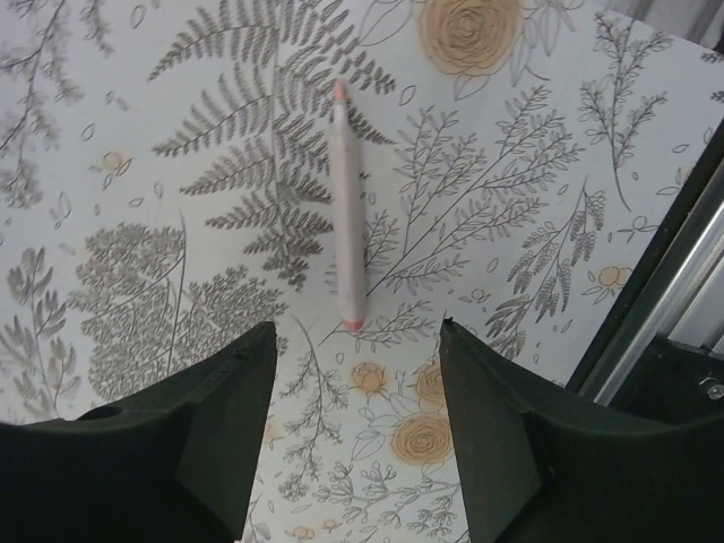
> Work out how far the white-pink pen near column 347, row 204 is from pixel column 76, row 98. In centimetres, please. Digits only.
12.0
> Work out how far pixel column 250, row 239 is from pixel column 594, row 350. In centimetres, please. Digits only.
19.1
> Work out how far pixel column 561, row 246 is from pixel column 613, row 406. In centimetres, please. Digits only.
11.2
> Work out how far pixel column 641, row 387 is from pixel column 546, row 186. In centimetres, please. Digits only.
13.7
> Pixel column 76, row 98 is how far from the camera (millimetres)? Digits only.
180
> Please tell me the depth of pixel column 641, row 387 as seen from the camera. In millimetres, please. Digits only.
250
